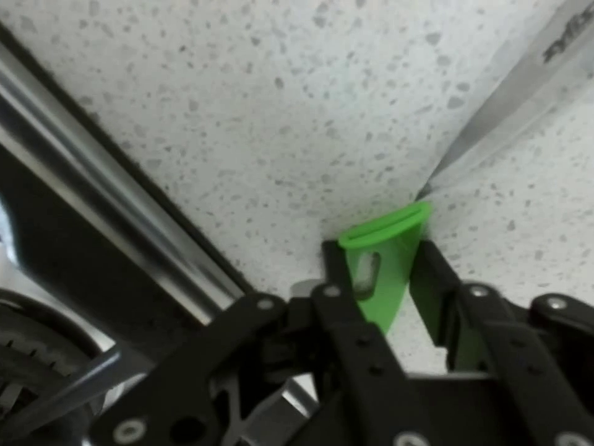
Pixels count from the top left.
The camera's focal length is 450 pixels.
Q1. distance from camera to the surface at column 413, row 287 (centimeters)?
A1. Maybe 16.7 centimetres.

Q2. What's the length of the vector from the surface at column 306, row 65 to the surface at column 123, row 105 (centimeters)?
A2. That's roughly 5.6 centimetres.

Q3. Say which is nearer to the lens: the surface at column 213, row 314 or the surface at column 306, row 65.
A3. Looks like the surface at column 306, row 65.

